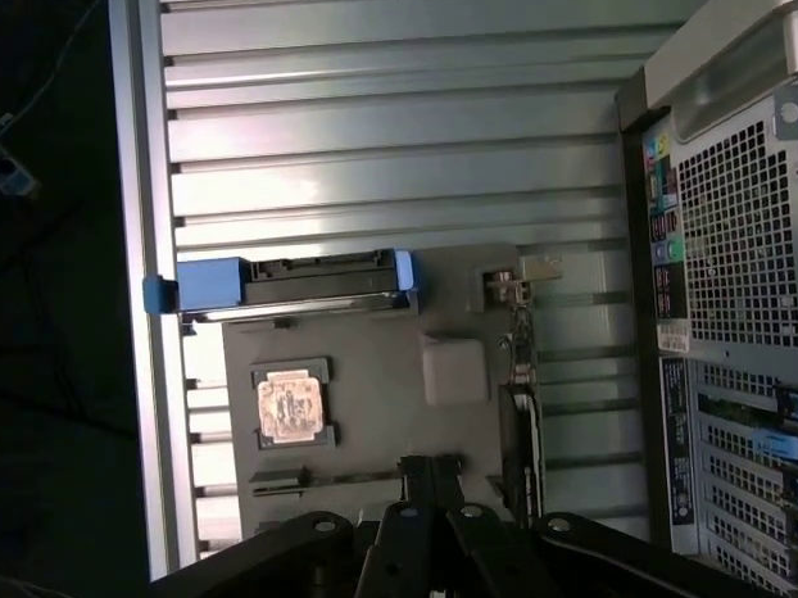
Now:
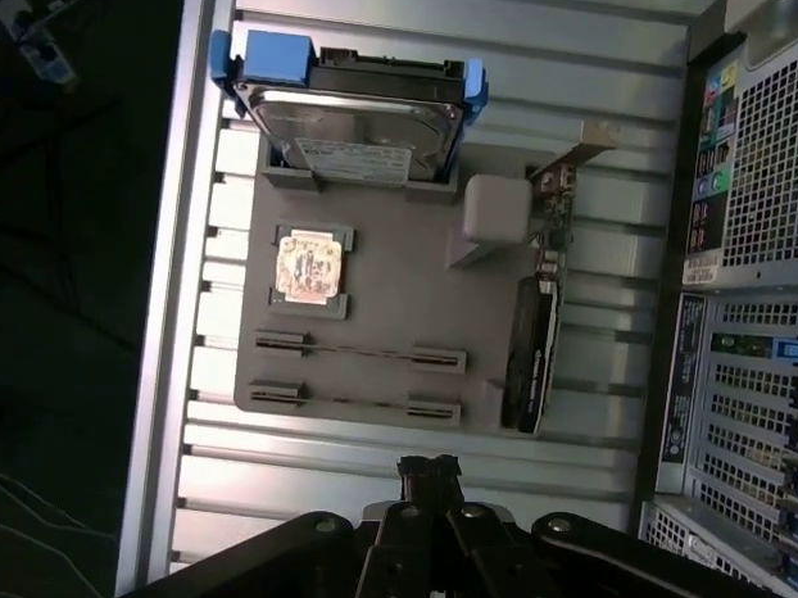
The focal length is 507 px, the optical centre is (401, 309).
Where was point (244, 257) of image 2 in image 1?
[226, 405]
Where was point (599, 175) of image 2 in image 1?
[557, 252]
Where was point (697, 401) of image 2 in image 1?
[696, 460]
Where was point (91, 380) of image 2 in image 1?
[109, 477]
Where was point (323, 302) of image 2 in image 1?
[312, 437]
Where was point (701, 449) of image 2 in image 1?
[708, 510]
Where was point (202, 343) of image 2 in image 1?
[202, 494]
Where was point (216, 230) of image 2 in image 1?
[194, 382]
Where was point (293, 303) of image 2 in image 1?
[282, 444]
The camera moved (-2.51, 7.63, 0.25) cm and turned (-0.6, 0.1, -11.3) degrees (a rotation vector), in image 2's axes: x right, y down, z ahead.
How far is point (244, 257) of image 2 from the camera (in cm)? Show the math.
In image 1: (226, 405)
Lens distortion: small
With the camera's turn undone = (226, 405) rotated by (0.6, -0.1, 11.3) degrees = (210, 363)
Disparity in y = 363 - 257 = 106 px
Pixels from centre = 363 - 309 = 54 px
Depth = (focal length * move down - pixels from centre * move ahead) / disparity = (507 * 7.63 - 54 * 0.25) / 106 = (3868.41 - 13.5) / 106 = 3854.91 / 106 = 36.4 cm
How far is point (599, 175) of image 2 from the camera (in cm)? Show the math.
In image 1: (557, 252)
Lens distortion: small
With the camera's turn undone = (557, 252) rotated by (0.6, -0.1, 11.3) degrees = (565, 278)
Disparity in y = 278 - 175 = 103 px
Pixels from centre = 278 - 309 = -31 px
Depth = (focal length * move down - pixels from centre * move ahead) / disparity = (507 * 7.63 - (-31) * 0.25) / 103 = (3868.41 - (-7.75)) / 103 = 3876.16 / 103 = 37.6 cm
